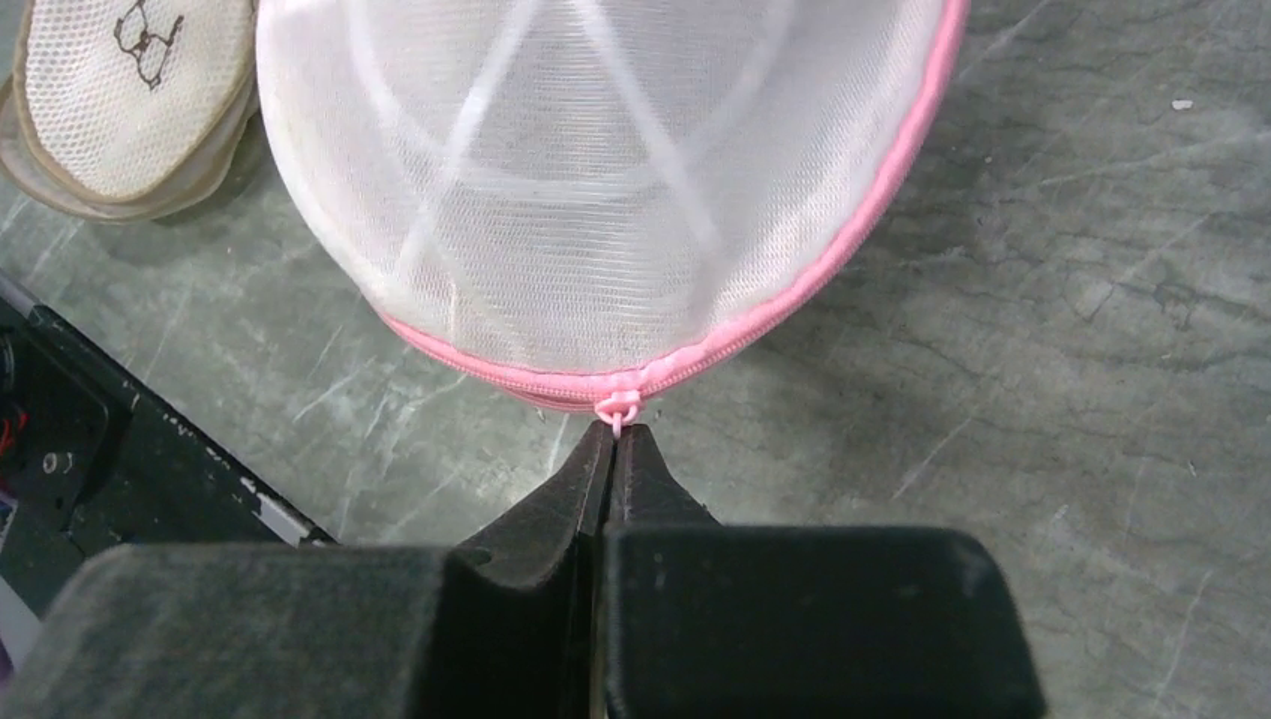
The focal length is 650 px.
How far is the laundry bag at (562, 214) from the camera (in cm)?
13.5
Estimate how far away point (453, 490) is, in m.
0.246
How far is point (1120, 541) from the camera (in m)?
0.167
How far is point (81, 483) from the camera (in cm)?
31.6
